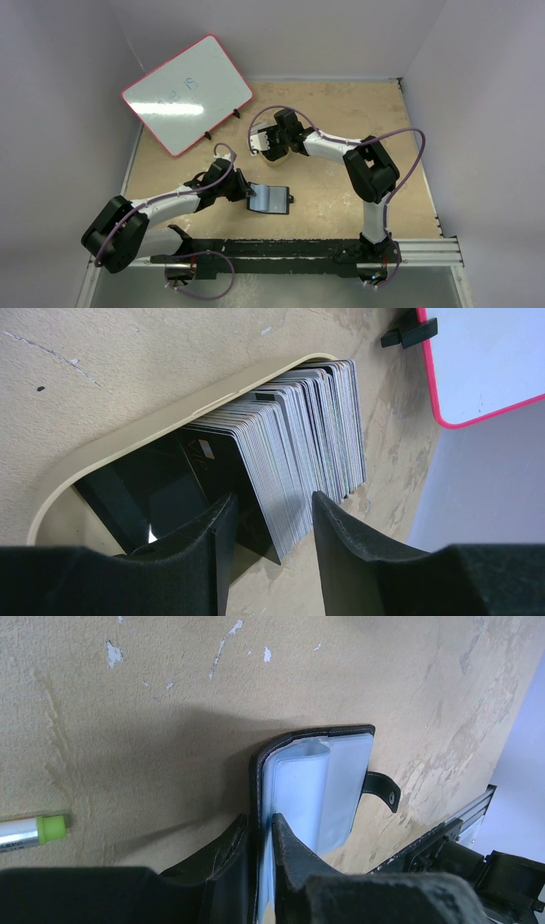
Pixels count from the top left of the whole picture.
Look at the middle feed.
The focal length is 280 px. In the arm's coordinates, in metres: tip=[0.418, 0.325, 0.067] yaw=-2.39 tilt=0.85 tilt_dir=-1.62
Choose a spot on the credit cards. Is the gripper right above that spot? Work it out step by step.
Credit cards: at (302, 436)
Going straight down, the gripper lands at: (275, 494)
Offset right in the image: about 0.012 m
Offset up in the image: about 0.031 m
Image right, in the arm's axes = (cos(yaw), sin(yaw)) = (cos(-2.39), sin(-2.39)) = (-0.731, -0.683)
Image up, in the arm's axes = (-sin(yaw), cos(yaw)) = (0.683, -0.731)
Move = offset right * image right + offset up * image up = 0.012 * (-0.731, -0.683) + 0.031 * (0.683, -0.731) = (0.012, -0.031) m
Goal = tip + move = (0.418, 0.325) + (0.012, -0.031) = (0.430, 0.294) m
Distance to move = sqrt(0.012^2 + (-0.031)^2) = 0.033 m
Lined up (within 0.02 m)? 0.033 >= 0.02, so no
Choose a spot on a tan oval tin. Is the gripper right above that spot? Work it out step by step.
Tan oval tin: at (148, 436)
Going straight down, the gripper lands at: (275, 494)
Offset right in the image: about -0.054 m
Offset up in the image: about 0.037 m
Image right, in the arm's axes = (cos(yaw), sin(yaw)) = (cos(-2.39), sin(-2.39)) = (-0.731, -0.683)
Image up, in the arm's axes = (-sin(yaw), cos(yaw)) = (0.683, -0.731)
Move = offset right * image right + offset up * image up = -0.054 * (-0.731, -0.683) + 0.037 * (0.683, -0.731) = (0.065, 0.010) m
Goal = tip + move = (0.418, 0.325) + (0.065, 0.010) = (0.483, 0.335) m
Distance to move = sqrt(0.065^2 + 0.010^2) = 0.066 m
Lined up (within 0.02 m)? 0.066 >= 0.02, so no
